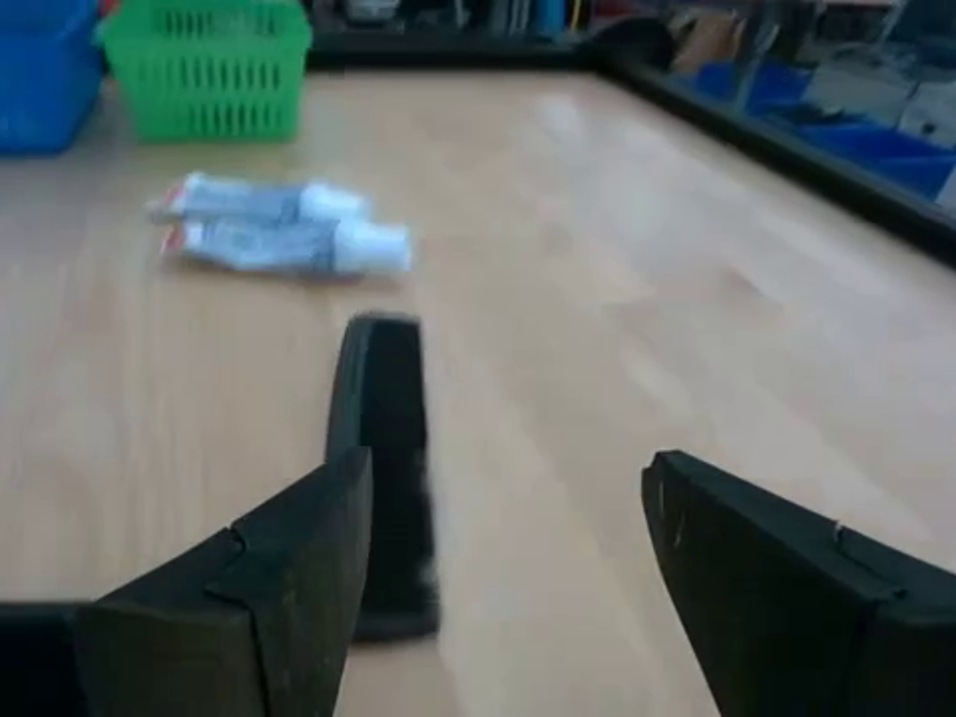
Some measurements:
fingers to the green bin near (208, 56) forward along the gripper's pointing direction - 29.3 centimetres
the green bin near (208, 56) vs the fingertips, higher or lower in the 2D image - Higher
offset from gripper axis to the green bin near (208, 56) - Left by 14.1 centimetres / up by 8.8 centimetres
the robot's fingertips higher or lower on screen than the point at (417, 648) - Higher
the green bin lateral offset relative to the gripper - Left by 14.1 centimetres
